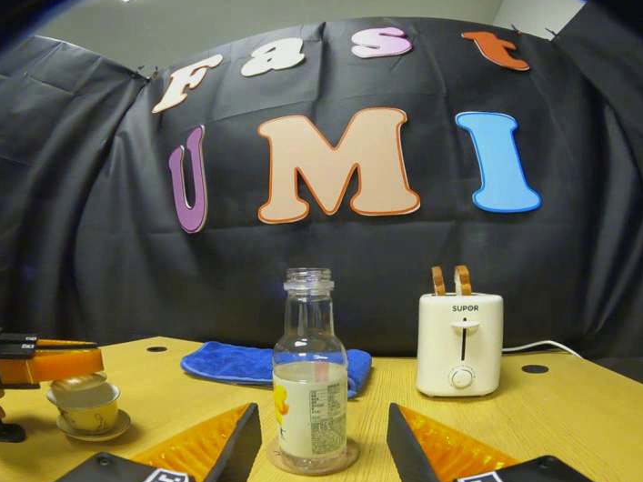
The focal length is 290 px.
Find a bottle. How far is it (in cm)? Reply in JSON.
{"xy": [310, 361], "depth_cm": 19.1}
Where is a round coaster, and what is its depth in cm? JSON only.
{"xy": [346, 461], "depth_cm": 20.8}
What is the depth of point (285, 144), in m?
0.626
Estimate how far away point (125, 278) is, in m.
0.841
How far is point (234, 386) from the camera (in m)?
0.419
